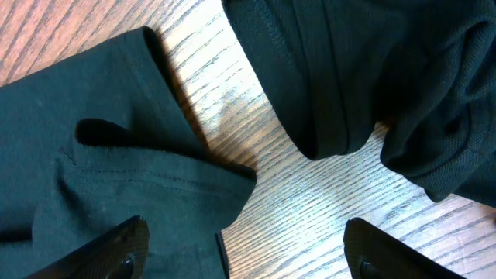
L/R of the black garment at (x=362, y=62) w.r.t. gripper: right
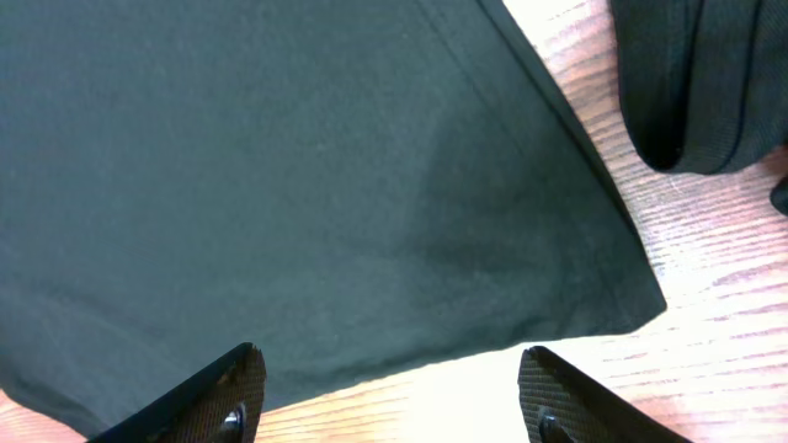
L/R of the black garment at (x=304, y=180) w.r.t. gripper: left
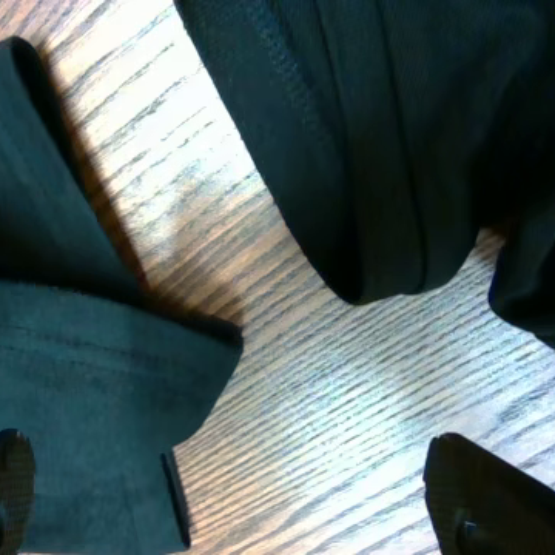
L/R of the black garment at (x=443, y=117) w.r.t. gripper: right
